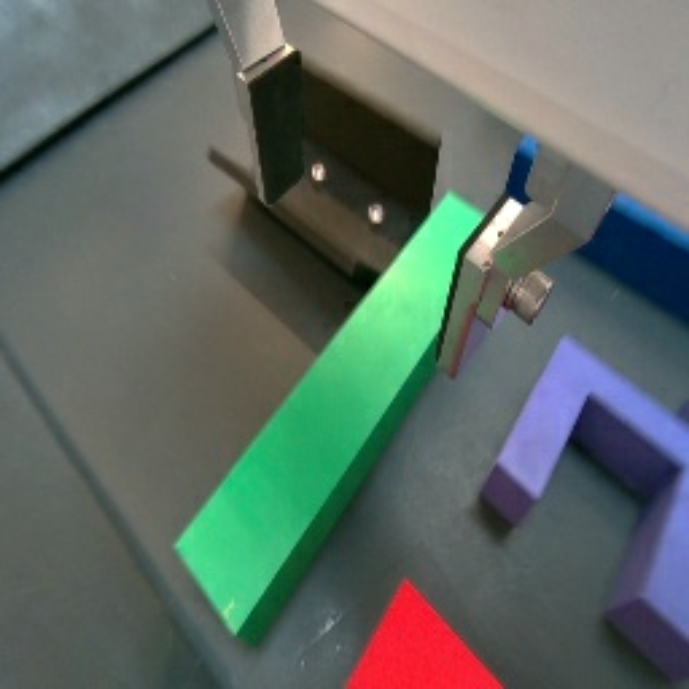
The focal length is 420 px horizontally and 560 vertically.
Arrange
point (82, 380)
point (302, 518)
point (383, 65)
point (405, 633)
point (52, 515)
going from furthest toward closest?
point (383, 65), point (82, 380), point (52, 515), point (302, 518), point (405, 633)

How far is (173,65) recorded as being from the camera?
1.237ft

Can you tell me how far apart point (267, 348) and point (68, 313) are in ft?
0.43

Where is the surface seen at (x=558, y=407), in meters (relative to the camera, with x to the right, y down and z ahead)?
(0.102, 0.022, 0.193)

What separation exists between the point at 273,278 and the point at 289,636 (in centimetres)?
15.5

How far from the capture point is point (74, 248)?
28.5 centimetres

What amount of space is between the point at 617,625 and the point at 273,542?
0.15 meters

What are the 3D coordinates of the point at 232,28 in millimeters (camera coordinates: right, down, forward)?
(-34, -77, 135)

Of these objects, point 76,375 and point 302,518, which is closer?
point 302,518

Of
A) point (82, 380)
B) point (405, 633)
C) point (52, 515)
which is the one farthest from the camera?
point (82, 380)

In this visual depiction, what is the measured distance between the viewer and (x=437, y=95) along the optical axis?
347 mm

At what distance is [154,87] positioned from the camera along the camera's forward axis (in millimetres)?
364

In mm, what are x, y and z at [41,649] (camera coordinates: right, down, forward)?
(-106, 83, 150)

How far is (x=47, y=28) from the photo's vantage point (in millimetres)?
325

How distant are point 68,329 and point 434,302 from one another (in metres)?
0.22

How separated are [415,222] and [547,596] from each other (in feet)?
0.58

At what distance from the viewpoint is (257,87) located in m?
0.14

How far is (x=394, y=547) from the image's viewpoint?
0.20m

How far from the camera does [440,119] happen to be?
33.3 cm

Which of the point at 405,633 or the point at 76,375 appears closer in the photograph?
the point at 405,633

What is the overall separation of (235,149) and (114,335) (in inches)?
5.60

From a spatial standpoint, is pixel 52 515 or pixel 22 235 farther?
pixel 22 235

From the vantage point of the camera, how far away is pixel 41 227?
0.968 ft
